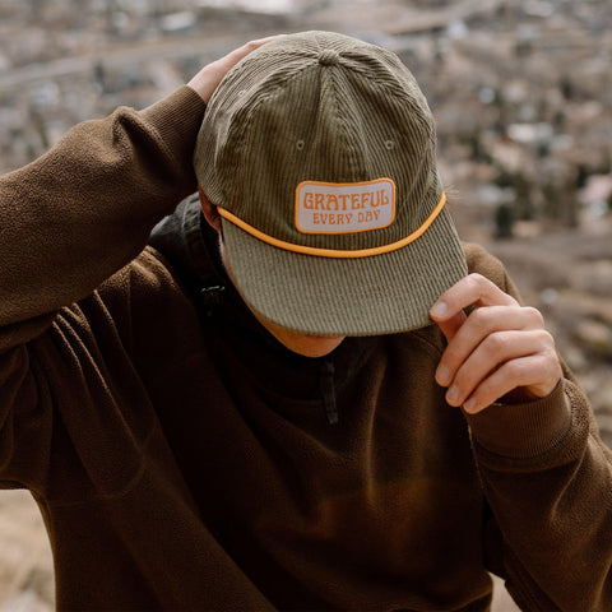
Measured from the camera, the point at (72, 488) is 106.2 cm away.
The corduroy hat at pixel (329, 188) appears at a camera distance of 95.7 cm.
Taking depth into account, the point at (72, 488) and the hat brim at pixel (347, 283) are 29.1 cm apart.
The picture puts the hat brim at pixel (347, 283) at a depth of 97.2 cm.
The depth at the ribbed cuff at pixel (523, 425) is 104.5 cm.
The point at (151, 476) lies at roughly 107.9 cm from the camera.
